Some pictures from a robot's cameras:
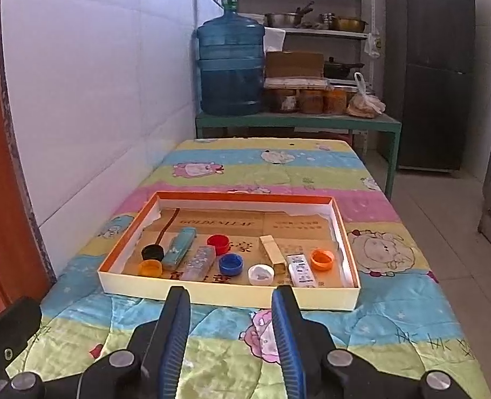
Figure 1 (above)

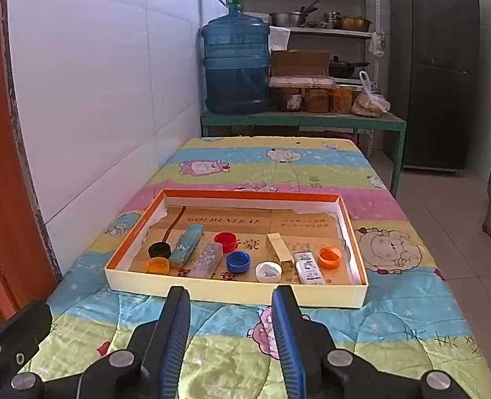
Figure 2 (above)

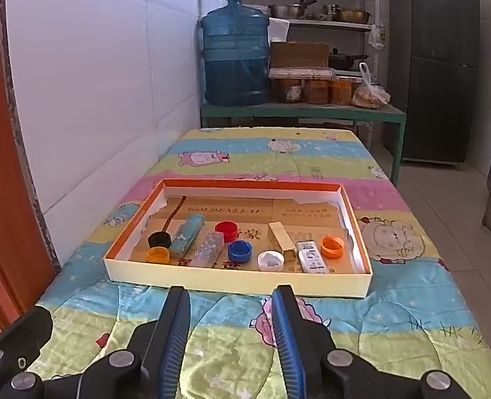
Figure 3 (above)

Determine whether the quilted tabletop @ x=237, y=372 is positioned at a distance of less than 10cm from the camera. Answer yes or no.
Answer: no
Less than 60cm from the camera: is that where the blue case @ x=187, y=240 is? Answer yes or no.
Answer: yes
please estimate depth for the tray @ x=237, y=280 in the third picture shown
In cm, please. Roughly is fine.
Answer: roughly 34cm
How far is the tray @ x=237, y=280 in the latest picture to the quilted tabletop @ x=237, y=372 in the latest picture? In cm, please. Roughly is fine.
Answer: roughly 10cm
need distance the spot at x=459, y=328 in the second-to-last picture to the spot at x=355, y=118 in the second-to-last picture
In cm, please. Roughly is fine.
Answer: roughly 103cm
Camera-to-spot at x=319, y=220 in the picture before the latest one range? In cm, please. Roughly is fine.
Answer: roughly 51cm
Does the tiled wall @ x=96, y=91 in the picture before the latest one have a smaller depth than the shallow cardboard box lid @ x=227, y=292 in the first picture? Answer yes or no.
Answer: no
